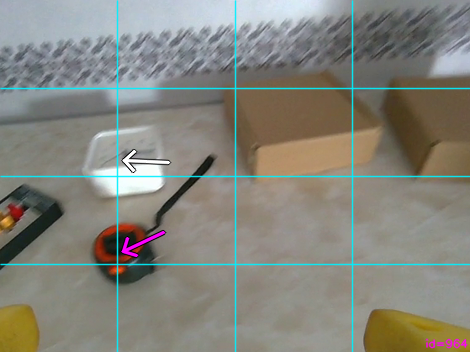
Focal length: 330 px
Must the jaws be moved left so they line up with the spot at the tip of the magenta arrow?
yes

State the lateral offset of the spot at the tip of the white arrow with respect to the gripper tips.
9.0 centimetres left

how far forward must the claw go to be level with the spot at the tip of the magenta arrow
around 17.9 centimetres

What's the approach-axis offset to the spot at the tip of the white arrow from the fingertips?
around 30.4 centimetres

